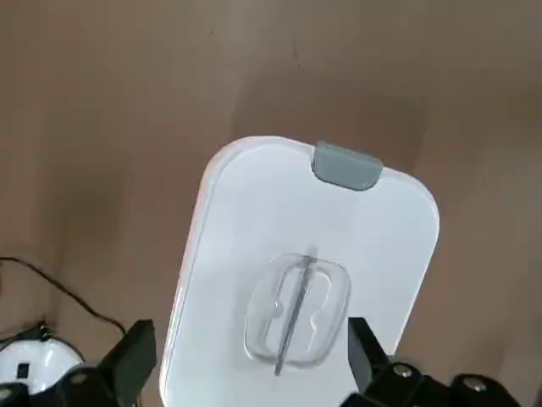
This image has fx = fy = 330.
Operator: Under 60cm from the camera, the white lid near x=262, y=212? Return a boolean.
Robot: true
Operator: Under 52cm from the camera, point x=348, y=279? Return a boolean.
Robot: true
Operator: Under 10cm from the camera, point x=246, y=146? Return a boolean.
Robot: false
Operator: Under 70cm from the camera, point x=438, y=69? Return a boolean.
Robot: true
